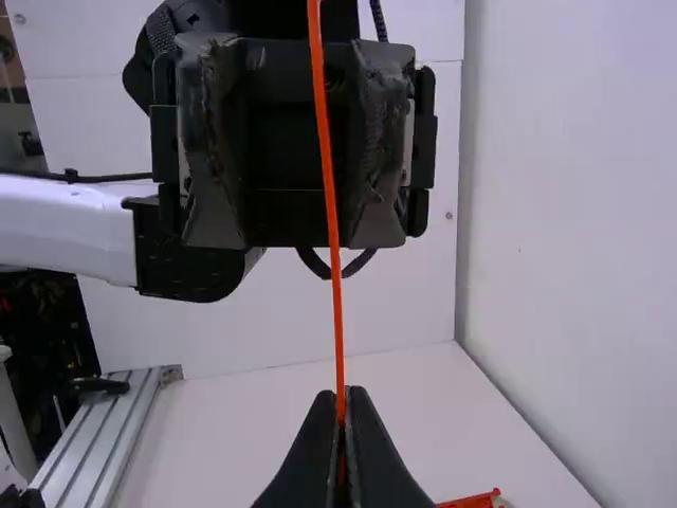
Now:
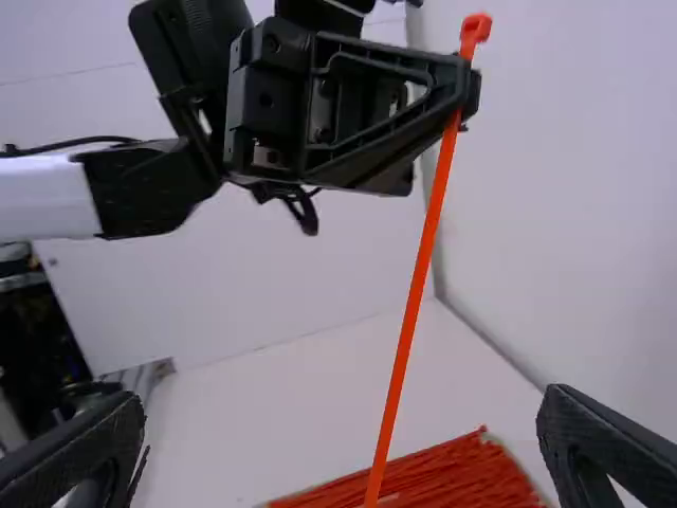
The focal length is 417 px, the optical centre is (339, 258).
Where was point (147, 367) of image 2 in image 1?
[155, 371]
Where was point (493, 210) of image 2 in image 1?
[529, 263]
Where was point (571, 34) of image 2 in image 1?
[640, 101]
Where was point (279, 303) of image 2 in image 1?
[296, 325]
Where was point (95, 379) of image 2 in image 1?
[102, 375]
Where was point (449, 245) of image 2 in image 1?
[475, 289]
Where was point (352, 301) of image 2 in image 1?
[370, 332]
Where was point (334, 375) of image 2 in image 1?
hidden
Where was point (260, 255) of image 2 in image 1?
[285, 274]
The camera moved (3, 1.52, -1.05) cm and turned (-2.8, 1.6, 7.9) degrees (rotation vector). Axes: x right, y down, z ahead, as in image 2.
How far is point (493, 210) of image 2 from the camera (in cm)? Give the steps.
Same point in image 1: (529, 263)
Lens distortion: small
Corrected for the turn = (529, 263) rotated by (2.8, -1.6, -7.9) degrees = (513, 218)
Parallax in x = 513 - 493 = 20 px
Pixels from centre = 513 - 339 = 174 px
Depth = (focal length * move right - pixels from centre * move ahead) / parallax = (417 * 3 - 174 * (-1.05)) / 20 = (1251 - (-182.7)) / 20 = 1433.7 / 20 = 71.7 cm
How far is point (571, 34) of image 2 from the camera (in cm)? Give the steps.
Same point in image 1: (640, 101)
Lens distortion: small
Corrected for the turn = (640, 101) rotated by (2.8, -1.6, -7.9) degrees = (603, 41)
Parallax in x = 603 - 571 = 32 px
Pixels from centre = 603 - 339 = 264 px
Depth = (focal length * move right - pixels from centre * move ahead) / parallax = (417 * 3 - 264 * (-1.05)) / 32 = (1251 - (-277.2)) / 32 = 1528.2 / 32 = 47.8 cm
